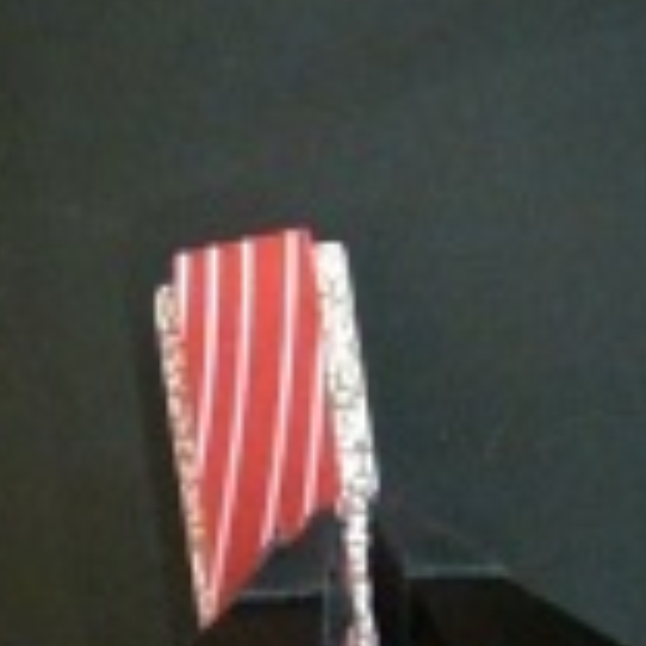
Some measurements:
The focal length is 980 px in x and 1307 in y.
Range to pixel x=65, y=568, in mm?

The camera is 193 mm from pixel x=65, y=568.

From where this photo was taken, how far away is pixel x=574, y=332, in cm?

Approximately 19.7 cm.

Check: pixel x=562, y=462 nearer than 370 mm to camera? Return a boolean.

true

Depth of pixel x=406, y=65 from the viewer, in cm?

It's 20.2 cm away.

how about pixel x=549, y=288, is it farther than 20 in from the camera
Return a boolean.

false

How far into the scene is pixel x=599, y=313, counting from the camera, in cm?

Its depth is about 19.7 cm.

